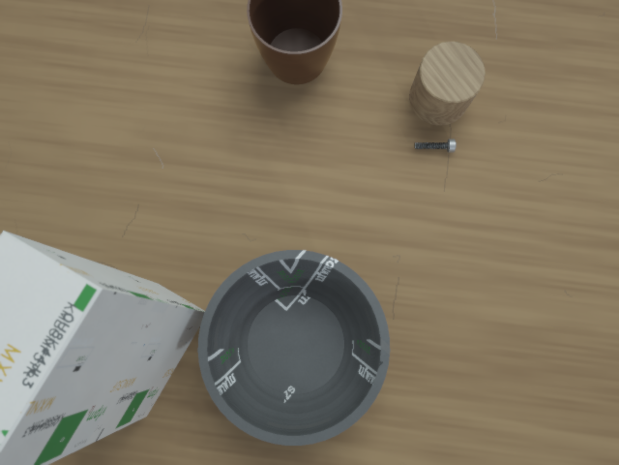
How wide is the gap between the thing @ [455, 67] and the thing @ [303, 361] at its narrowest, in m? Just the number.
0.101

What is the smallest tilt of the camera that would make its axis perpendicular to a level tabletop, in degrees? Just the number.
10

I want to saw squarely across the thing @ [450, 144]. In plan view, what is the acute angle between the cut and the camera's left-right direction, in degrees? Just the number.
89

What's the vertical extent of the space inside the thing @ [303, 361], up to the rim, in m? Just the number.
0.035

